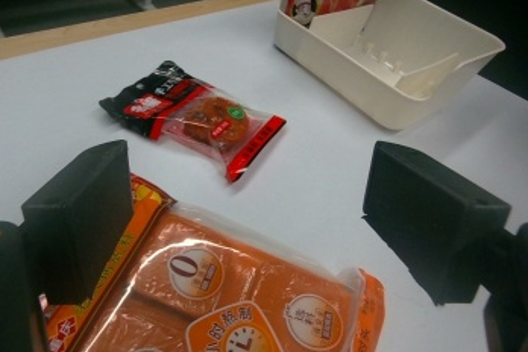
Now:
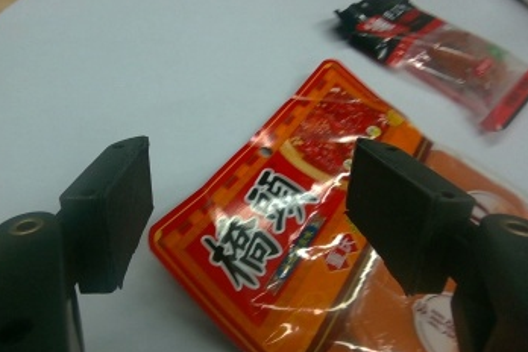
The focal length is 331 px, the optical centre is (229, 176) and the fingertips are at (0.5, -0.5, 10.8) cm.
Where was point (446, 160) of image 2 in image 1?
[176, 223]
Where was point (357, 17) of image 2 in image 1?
[129, 100]
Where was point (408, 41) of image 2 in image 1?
[161, 119]
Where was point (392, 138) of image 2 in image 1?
[134, 214]
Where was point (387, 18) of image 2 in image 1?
[158, 95]
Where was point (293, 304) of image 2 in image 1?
out of view
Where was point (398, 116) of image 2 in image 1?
[145, 189]
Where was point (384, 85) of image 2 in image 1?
[149, 158]
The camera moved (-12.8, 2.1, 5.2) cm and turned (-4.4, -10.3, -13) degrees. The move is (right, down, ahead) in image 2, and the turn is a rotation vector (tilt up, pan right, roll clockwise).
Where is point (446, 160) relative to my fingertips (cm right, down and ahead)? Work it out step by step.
Same point in image 1: (176, 223)
Lens distortion: small
Without the rotation = (176, 223) rotated by (4.4, 10.3, 13) degrees = (229, 191)
Disparity in x = 229 - 446 = -217 px
Pixels from centre = 229 - 229 = 0 px
Depth = (focal length * move right - pixels from centre * move ahead) / disparity = (331 * (-12.8) - 0 * 5.2) / (-217) = (-4236.8 - 0) / (-217) = -4236.8 / (-217) = 19.5 cm
Right of the camera: about 13.0 cm
Down from the camera: about -1.0 cm
Offset = (right, down, depth) - fingertips = (13.0, -1.0, 19.5) - (0.5, -0.5, 10.8) = (12.5, -0.5, 8.7) cm
Between the fingers? no
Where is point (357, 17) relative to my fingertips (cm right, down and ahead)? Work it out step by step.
Same point in image 1: (129, 100)
Lens distortion: small
Without the rotation = (129, 100) rotated by (4.4, 10.3, 13) degrees = (211, 62)
Disparity in x = 211 - 357 = -146 px
Pixels from centre = 211 - 229 = -18 px
Depth = (focal length * move right - pixels from centre * move ahead) / disparity = (331 * (-12.8) - (-18) * 5.2) / (-146) = (-4236.8 - (-93.6)) / (-146) = -4143.2 / (-146) = 28.4 cm
Right of the camera: about 11.1 cm
Down from the camera: about -13.8 cm
Offset = (right, down, depth) - fingertips = (11.1, -13.8, 28.4) - (0.5, -0.5, 10.8) = (10.6, -13.3, 17.6) cm
Between the fingers? no
